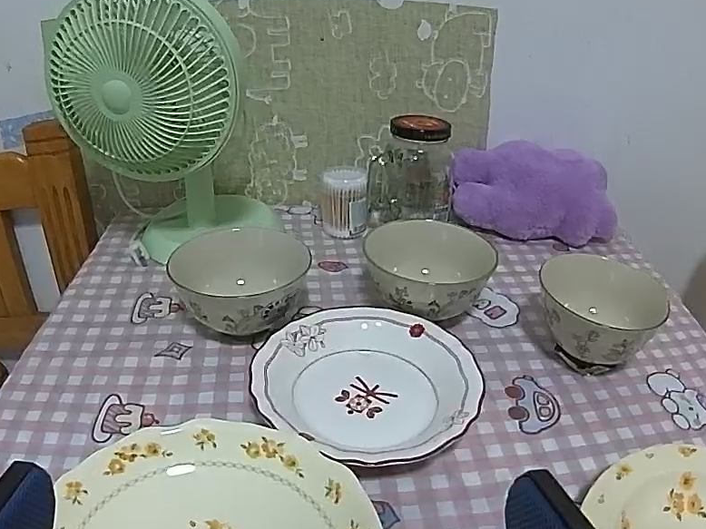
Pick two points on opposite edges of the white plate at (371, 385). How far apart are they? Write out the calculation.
Actual size ≈ 17.6 cm
Edge pixels: (250, 386), (483, 386)
Apparent size = 483 − 250 = 233 px
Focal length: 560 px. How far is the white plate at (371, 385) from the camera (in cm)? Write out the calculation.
Depth = focal length × actual size ÷ apparent size = 560 × 17.6 ÷ 233 = 42.3 cm
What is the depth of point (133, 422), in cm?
42.8
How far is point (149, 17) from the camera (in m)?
0.439
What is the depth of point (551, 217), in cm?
63.5
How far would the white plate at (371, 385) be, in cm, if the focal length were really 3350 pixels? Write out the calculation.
Depth = focal length × actual size ÷ apparent size = 3350 × 17.6 ÷ 233 = 253.0 cm
